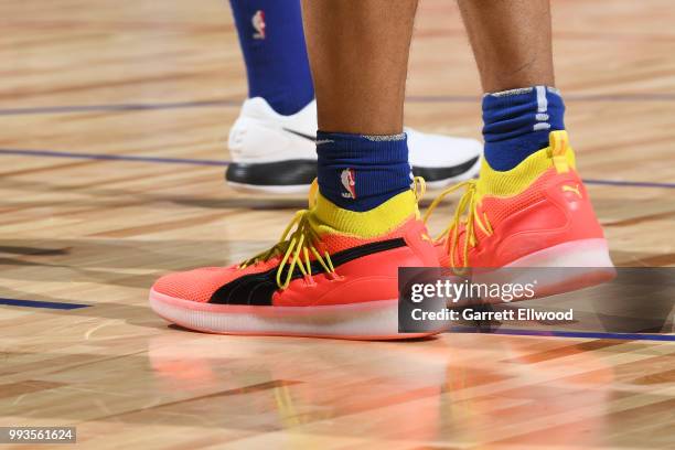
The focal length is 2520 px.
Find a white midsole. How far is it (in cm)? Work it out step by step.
Pixel: (285, 319)
Opposite edges: (152, 308), (439, 328)
Span in the image = sqrt((439 - 152)**2 + (328 - 308)**2) = 288 px
Actual span ~ 30.9 cm
Distance from the camera = focal length * actual span / span in the image = 2520 * 30.9 / 288 = 270.4 cm
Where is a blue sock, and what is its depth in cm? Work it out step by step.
Pixel: (362, 169)
Opposite edges: (319, 168), (409, 169)
Span in the image = sqrt((409 - 319)**2 + (169 - 168)**2) = 90 px
Actual span ~ 9.6 cm
Distance from the camera = focal length * actual span / span in the image = 2520 * 9.6 / 90 = 268.8 cm
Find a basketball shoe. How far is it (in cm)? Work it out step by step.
Pixel: (309, 278)
Opposite edges: (161, 315), (432, 245)
Span in the image = sqrt((432 - 161)**2 + (315 - 245)**2) = 280 px
Actual span ~ 30.2 cm
Distance from the camera = focal length * actual span / span in the image = 2520 * 30.2 / 280 = 271.8 cm
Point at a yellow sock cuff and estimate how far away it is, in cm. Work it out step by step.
Pixel: (365, 218)
Opposite edges: (311, 222), (418, 211)
Span in the image = sqrt((418 - 311)**2 + (222 - 211)**2) = 108 px
Actual span ~ 11.5 cm
Distance from the camera = focal length * actual span / span in the image = 2520 * 11.5 / 108 = 268.3 cm
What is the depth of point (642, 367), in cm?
253.7
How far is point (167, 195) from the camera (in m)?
3.591
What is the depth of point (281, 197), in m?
3.560
